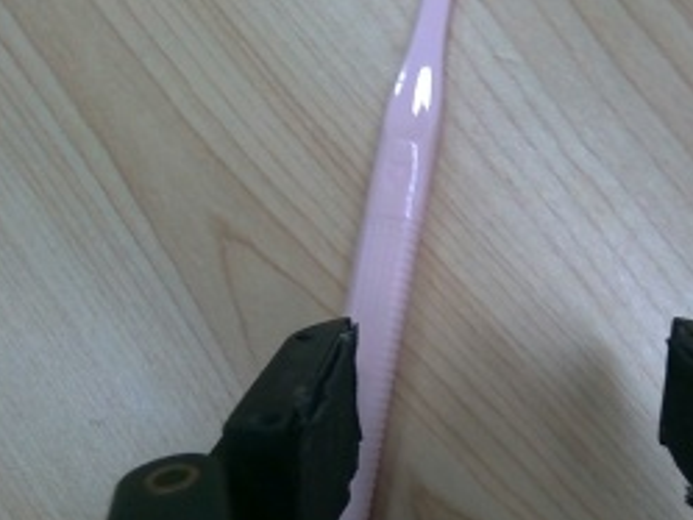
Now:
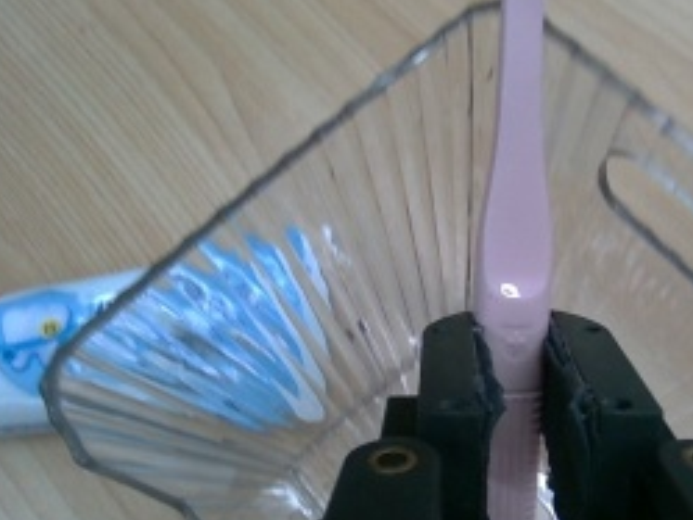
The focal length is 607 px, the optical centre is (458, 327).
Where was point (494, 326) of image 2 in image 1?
moved
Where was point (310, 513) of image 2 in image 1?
out of view
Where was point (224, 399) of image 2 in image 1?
out of view
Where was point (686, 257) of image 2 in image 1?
out of view
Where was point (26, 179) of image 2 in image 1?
out of view
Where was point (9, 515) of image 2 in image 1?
out of view
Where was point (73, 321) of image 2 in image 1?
out of view
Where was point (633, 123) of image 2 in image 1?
out of view
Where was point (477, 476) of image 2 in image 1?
on the gripper
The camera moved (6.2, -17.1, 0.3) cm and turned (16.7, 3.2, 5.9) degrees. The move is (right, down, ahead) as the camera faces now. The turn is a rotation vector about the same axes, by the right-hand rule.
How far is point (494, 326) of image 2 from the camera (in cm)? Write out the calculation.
In image 1: it moved, so can't triangulate
Depth: about 8.9 cm
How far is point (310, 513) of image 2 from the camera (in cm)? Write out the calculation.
In image 1: out of view, so can't triangulate
Depth: about 17.8 cm
